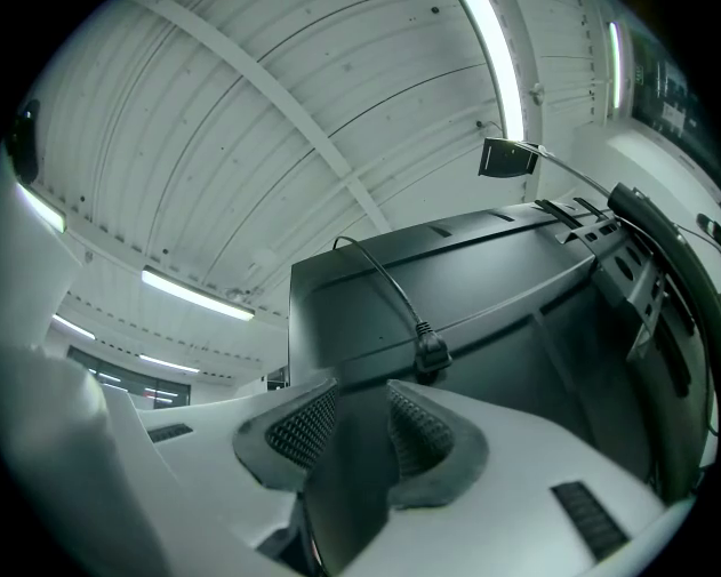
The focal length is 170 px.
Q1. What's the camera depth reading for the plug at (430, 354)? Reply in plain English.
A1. Along the camera's viewing axis, the plug at (430, 354) is 0.13 m out.

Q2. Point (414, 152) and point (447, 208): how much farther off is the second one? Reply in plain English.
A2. The depth gap between point (414, 152) and the farther point (447, 208) is 0.46 m.

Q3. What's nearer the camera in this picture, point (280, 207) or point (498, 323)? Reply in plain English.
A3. Between point (280, 207) and point (498, 323), the one closer to the camera is point (498, 323).

